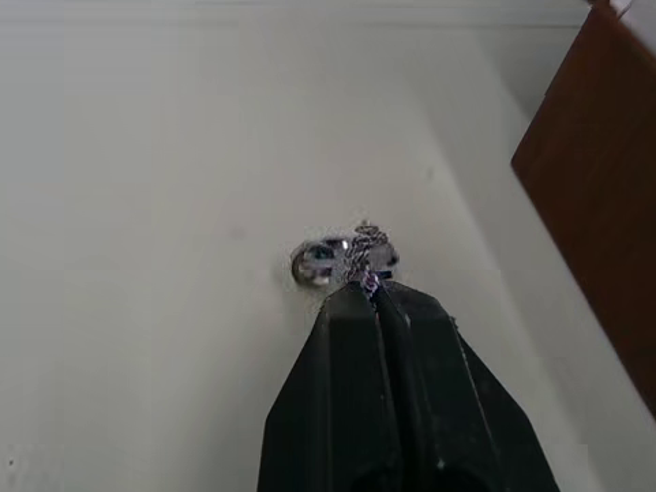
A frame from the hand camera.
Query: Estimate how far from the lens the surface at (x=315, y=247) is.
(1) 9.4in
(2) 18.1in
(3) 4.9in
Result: (3)
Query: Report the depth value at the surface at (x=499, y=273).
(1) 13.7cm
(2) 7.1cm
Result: (1)
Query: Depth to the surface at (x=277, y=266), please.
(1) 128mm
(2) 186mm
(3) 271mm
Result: (1)
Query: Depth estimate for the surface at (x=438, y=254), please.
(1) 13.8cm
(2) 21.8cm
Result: (1)
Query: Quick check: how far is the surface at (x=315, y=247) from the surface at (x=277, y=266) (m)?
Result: 0.011m
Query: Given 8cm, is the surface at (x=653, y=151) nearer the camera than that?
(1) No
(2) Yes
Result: (1)
